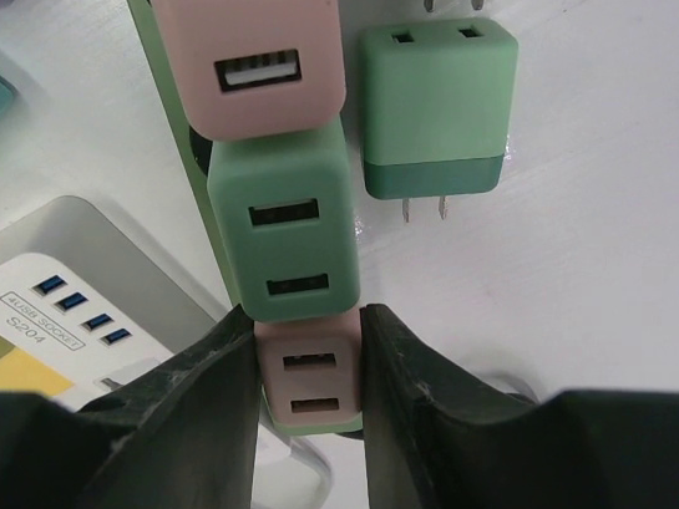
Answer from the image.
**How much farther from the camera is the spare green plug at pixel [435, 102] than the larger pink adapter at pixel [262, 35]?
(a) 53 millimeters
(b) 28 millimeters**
(a)

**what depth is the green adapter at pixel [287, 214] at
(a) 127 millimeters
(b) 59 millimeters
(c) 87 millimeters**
(c)

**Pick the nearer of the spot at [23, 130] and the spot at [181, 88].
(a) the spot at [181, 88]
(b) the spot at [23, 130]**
(a)

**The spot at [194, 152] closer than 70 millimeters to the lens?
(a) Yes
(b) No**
(b)

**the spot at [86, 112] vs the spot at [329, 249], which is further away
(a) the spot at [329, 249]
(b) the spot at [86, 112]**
(b)

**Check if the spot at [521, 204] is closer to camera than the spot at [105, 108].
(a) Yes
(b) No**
(b)

